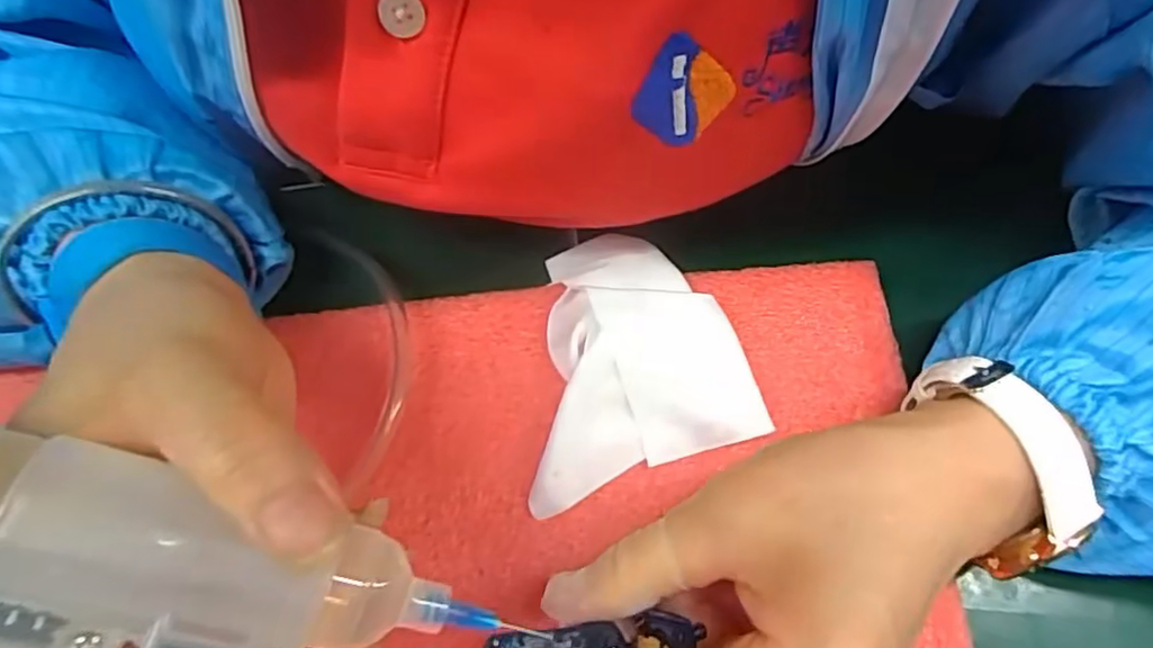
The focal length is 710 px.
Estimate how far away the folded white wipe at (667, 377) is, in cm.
23.6
